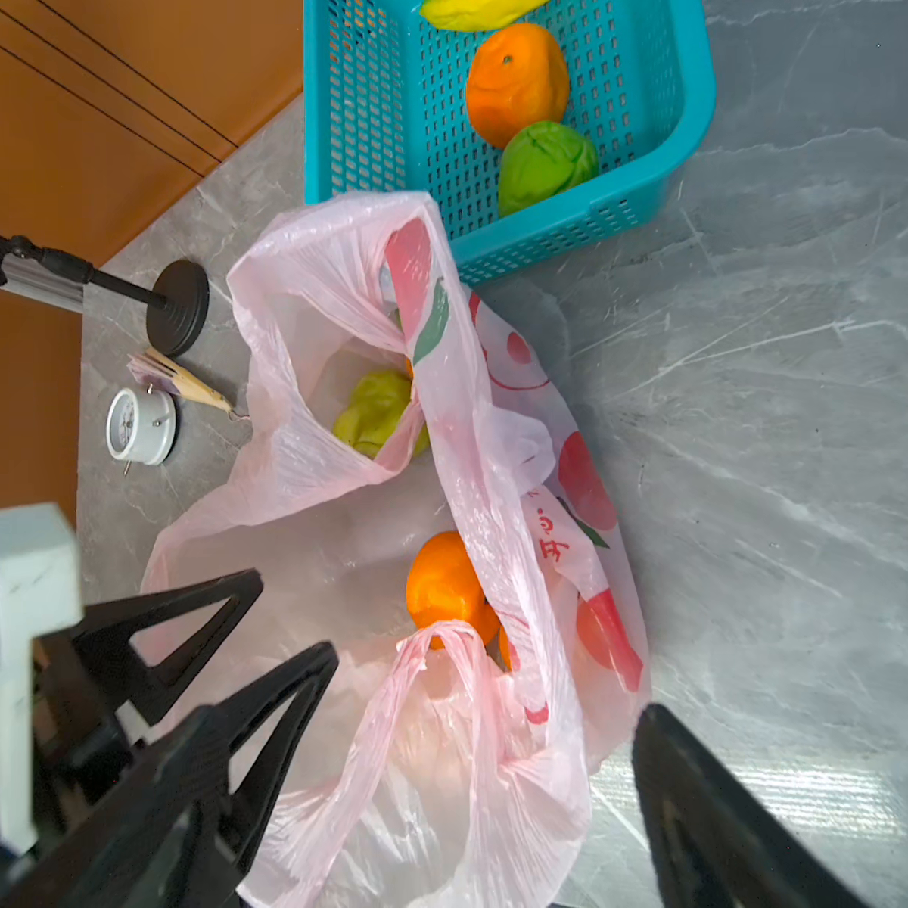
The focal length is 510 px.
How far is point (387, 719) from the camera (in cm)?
25.1
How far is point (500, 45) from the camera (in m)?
0.370
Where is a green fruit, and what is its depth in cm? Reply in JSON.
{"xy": [544, 164], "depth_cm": 31.6}
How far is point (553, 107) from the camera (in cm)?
36.5
